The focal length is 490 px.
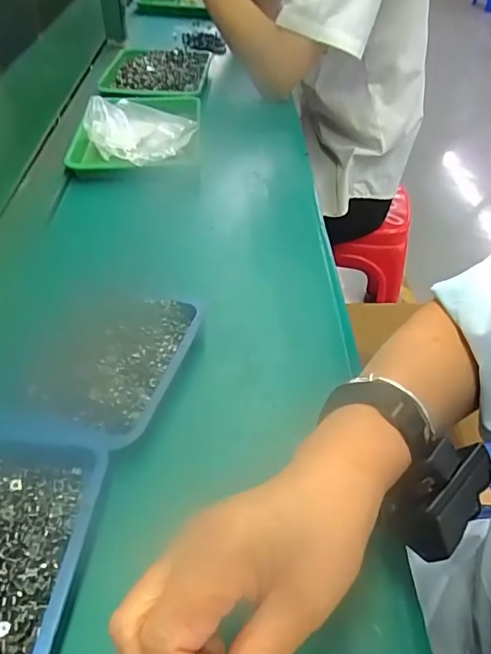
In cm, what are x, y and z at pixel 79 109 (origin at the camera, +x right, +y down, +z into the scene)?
(-26.7, -35.0, 78.9)

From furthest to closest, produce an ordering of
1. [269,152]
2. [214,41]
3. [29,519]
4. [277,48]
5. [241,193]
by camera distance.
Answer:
[214,41] > [277,48] > [269,152] > [241,193] > [29,519]

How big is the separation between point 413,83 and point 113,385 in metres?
0.828

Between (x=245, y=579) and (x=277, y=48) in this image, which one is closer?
(x=245, y=579)

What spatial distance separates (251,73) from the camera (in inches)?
33.91

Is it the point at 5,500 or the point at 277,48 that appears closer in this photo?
the point at 5,500

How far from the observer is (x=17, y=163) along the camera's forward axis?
1.154 meters

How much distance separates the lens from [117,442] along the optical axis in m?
0.322

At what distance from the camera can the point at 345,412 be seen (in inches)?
10.44

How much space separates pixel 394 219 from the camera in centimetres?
118.6

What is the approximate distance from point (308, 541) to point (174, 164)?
19.66 inches

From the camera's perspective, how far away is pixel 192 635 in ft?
0.551

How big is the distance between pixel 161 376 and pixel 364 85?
2.513 ft

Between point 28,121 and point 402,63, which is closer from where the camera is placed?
point 402,63

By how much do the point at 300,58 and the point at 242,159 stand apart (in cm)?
27.5

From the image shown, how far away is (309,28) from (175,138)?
28.2cm

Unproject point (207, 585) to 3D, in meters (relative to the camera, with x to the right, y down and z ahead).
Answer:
(-0.014, 0.092, 0.174)

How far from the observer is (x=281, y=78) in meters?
0.872

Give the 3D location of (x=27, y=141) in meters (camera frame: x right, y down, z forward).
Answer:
(-0.506, -0.431, 1.138)

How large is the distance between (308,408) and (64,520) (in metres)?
0.178

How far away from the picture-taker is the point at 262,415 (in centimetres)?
35.9

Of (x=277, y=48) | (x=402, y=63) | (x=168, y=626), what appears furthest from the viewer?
(x=402, y=63)

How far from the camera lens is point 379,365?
314mm
